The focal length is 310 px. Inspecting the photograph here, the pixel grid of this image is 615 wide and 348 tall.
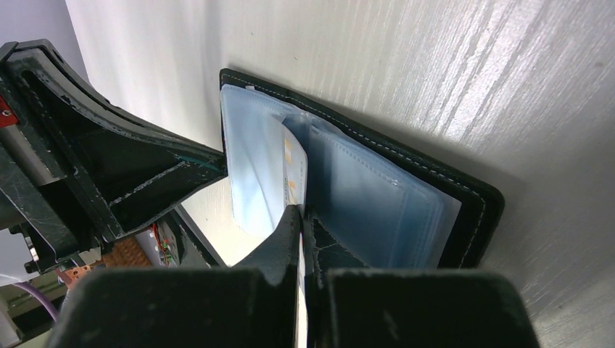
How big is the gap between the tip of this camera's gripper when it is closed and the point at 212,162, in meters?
0.08

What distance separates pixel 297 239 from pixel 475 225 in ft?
0.18

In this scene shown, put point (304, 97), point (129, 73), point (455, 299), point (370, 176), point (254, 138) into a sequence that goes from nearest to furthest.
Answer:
point (455, 299) → point (370, 176) → point (304, 97) → point (254, 138) → point (129, 73)

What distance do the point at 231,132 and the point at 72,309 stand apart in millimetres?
156

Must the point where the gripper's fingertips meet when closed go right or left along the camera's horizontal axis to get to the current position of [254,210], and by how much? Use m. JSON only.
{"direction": "left", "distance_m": 0.031}

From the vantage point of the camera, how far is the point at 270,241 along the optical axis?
0.10 meters

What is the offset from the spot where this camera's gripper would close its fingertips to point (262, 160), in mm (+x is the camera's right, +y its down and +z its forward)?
(-23, -25, 25)

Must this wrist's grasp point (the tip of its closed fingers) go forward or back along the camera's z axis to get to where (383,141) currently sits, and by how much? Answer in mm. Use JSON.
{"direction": "back", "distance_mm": 37}

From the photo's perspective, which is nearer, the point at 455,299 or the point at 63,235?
the point at 455,299

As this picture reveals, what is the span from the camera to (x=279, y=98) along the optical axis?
15.0 centimetres

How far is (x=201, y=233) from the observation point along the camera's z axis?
0.35 meters

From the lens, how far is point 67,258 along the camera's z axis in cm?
14.9

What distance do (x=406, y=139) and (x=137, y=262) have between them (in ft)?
2.46

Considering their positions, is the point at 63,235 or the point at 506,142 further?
the point at 63,235

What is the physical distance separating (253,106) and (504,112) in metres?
0.11

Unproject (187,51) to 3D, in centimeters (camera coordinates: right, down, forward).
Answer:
(-8.3, -8.7, 21.9)

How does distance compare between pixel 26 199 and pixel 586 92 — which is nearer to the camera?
pixel 586 92

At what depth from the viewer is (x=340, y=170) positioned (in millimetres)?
129

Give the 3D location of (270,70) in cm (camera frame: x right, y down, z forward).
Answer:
(-1.8, -5.2, 15.5)

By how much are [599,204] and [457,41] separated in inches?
2.11

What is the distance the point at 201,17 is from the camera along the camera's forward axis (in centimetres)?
18.9

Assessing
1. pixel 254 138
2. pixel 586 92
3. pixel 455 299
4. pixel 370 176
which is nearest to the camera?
pixel 455 299

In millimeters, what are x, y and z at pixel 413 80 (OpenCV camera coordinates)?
(34, -30, 100)

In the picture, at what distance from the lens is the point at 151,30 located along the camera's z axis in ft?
0.84

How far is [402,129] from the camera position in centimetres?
10.9

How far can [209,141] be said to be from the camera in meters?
0.24

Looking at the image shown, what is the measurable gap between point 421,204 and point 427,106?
0.03 meters
